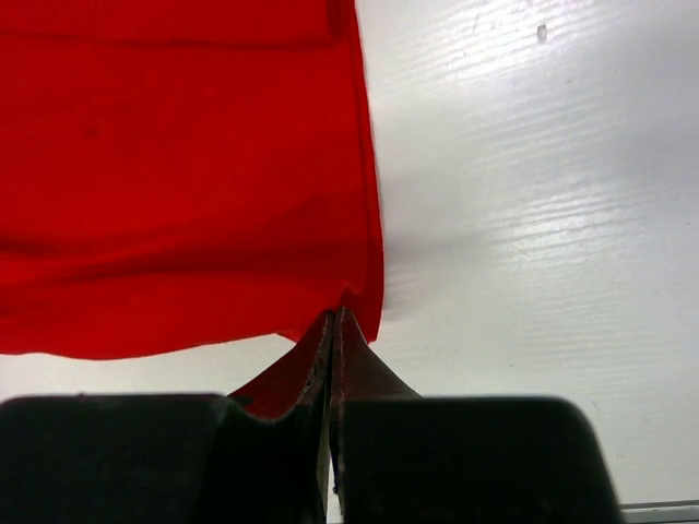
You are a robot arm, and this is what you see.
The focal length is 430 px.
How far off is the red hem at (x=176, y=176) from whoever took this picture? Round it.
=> 0.20 meters
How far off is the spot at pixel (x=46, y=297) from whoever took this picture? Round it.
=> 0.23 meters
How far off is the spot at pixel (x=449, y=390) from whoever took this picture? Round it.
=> 0.22 meters
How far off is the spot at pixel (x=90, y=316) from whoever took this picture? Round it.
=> 0.24 meters
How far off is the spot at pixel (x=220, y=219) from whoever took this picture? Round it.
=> 0.20 meters
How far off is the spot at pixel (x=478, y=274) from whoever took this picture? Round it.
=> 0.20 meters
